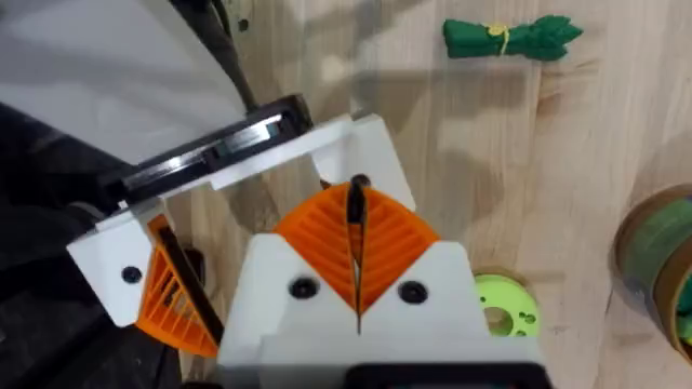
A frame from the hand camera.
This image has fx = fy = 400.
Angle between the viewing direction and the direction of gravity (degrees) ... 17
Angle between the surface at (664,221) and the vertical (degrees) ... 5
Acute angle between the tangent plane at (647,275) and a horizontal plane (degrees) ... 82
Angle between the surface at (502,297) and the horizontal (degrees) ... 6
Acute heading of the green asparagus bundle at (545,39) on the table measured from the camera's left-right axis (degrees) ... 0
